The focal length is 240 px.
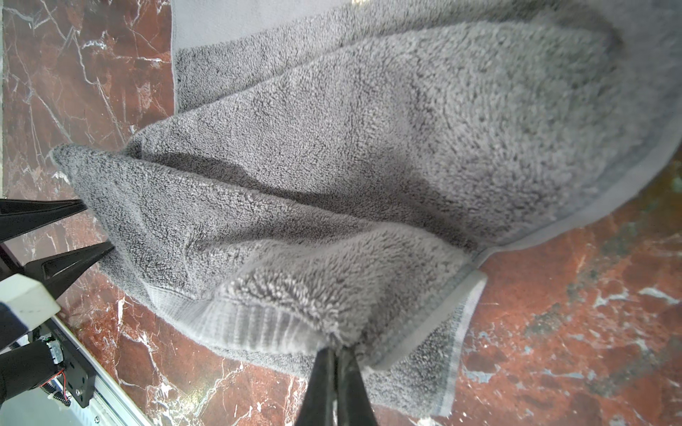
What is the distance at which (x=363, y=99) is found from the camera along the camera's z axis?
0.136 m

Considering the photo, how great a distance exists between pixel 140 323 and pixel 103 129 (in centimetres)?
24.1

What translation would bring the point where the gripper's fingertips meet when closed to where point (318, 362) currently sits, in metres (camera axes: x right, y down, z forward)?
(-0.004, -0.004, -0.015)

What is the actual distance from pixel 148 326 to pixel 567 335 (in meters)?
0.418

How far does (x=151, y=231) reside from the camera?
0.200 metres

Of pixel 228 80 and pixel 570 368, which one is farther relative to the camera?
pixel 228 80

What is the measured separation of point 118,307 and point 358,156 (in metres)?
0.396

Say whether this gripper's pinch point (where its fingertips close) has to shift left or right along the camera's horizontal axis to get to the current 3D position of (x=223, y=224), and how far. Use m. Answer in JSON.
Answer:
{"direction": "left", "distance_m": 0.079}

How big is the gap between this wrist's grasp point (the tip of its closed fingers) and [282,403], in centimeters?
19.0

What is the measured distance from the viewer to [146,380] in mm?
323

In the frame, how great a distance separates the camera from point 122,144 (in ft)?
0.970

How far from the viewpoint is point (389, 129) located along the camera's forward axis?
5.23 inches

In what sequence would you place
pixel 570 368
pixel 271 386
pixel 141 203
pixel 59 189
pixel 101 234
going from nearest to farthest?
pixel 570 368
pixel 141 203
pixel 271 386
pixel 101 234
pixel 59 189

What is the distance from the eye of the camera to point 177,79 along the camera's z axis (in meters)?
0.246

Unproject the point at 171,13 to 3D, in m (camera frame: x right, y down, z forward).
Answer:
(-0.161, -0.190, 0.241)

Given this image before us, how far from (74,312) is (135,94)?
0.355m

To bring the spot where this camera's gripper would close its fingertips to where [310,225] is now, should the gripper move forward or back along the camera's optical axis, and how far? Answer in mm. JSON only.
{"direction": "forward", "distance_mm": 63}

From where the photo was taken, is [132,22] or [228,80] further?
[132,22]

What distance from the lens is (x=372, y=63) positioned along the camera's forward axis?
12.6 centimetres

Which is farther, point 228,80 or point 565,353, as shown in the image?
point 228,80

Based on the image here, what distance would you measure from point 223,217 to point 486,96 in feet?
0.555

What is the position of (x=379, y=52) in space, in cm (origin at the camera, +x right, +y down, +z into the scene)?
(2.4, -7.7, 12.2)

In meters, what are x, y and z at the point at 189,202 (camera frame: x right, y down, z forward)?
(-0.108, -0.009, 0.181)

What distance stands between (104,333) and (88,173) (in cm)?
27.2

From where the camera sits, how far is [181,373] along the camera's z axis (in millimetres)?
292

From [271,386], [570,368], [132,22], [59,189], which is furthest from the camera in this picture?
[59,189]

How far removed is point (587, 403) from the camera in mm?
142
